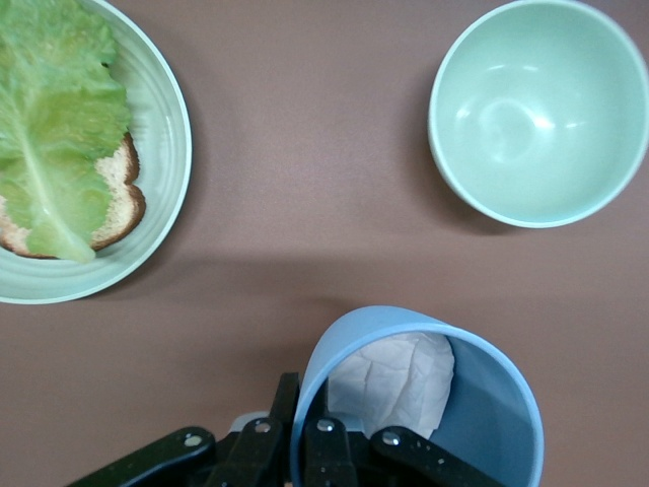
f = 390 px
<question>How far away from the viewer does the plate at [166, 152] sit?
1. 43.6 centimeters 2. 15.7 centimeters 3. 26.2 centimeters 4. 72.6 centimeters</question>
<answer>3</answer>
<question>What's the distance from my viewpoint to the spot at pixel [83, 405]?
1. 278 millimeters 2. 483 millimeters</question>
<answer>1</answer>
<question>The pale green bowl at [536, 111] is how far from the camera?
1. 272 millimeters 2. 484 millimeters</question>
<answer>1</answer>
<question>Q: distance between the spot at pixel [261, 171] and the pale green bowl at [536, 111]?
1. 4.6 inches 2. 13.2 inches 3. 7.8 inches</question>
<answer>3</answer>
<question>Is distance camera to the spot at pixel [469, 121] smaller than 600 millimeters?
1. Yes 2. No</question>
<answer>1</answer>
